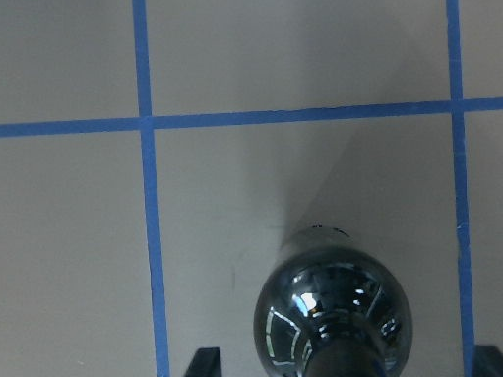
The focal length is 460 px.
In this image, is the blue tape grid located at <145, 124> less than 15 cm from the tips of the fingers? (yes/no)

No.

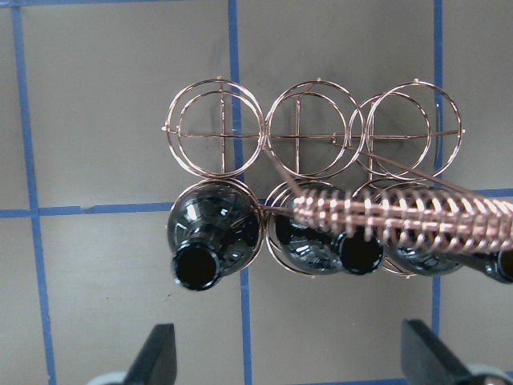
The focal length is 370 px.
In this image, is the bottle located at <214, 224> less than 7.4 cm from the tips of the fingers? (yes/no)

No.

